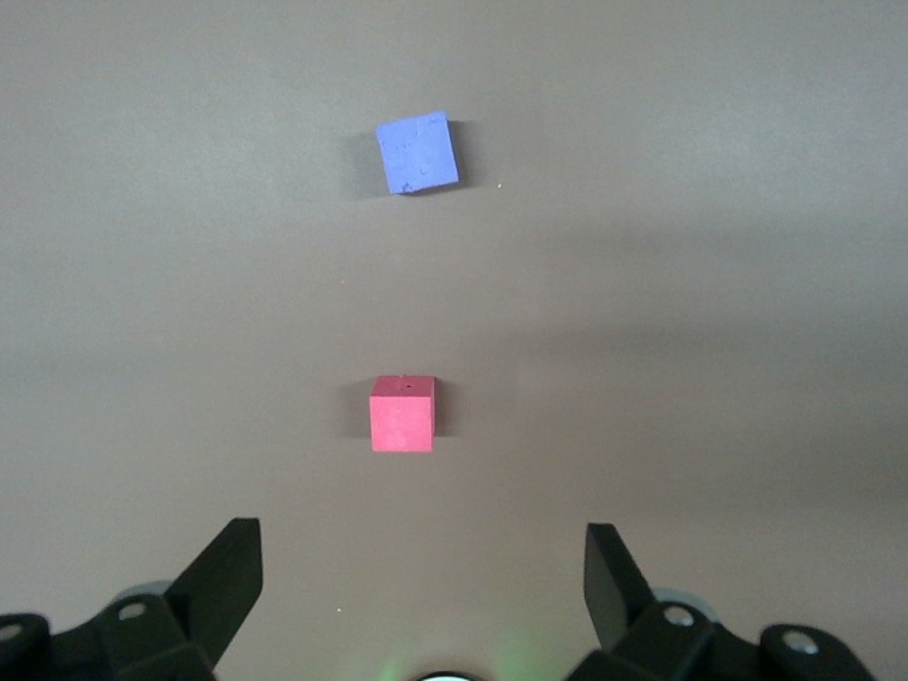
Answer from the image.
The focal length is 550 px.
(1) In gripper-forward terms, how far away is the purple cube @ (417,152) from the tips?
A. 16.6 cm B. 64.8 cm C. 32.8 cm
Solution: C
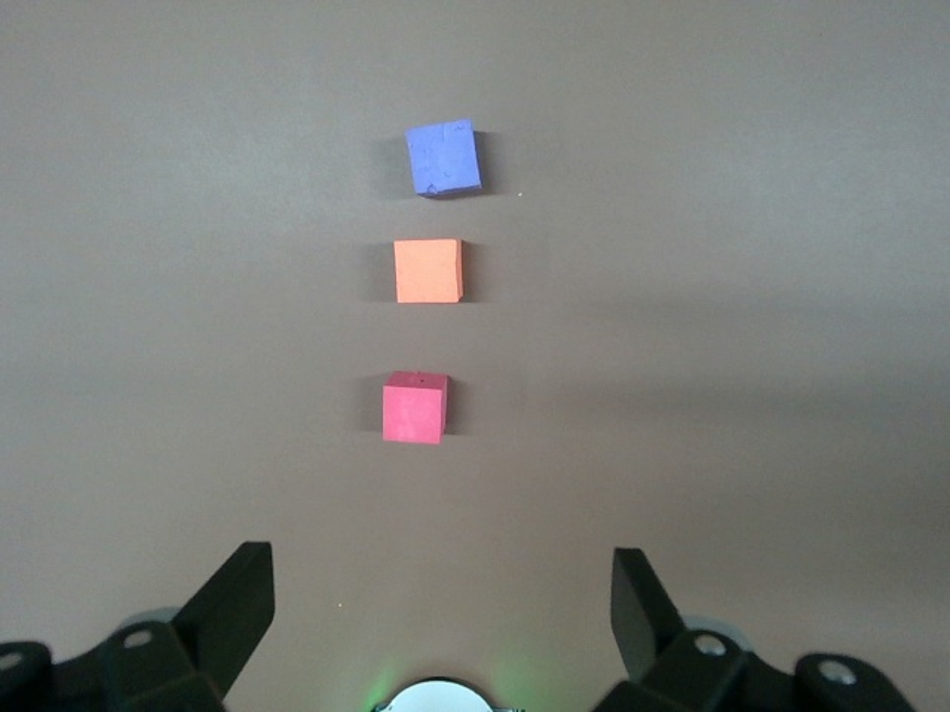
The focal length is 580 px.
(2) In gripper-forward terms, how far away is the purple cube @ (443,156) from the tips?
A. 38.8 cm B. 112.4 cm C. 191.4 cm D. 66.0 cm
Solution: A
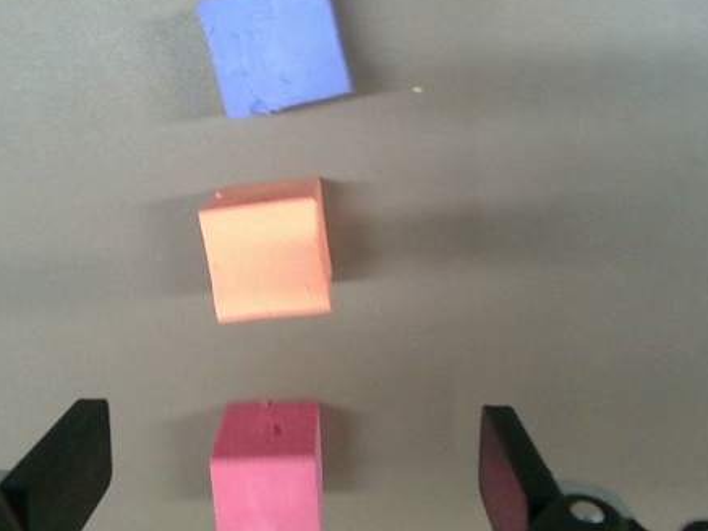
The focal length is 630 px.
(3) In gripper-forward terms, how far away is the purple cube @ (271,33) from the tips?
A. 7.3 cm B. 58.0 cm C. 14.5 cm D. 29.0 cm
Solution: C
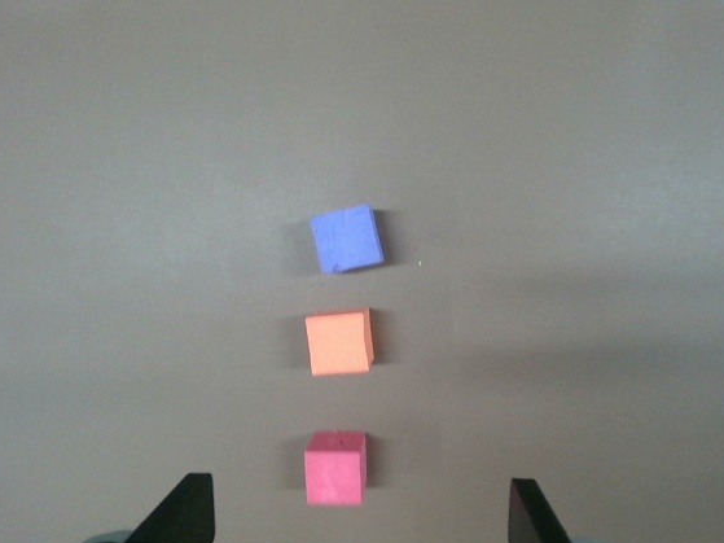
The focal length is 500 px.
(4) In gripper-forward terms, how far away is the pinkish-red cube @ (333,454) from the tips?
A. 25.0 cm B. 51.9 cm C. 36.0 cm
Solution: C
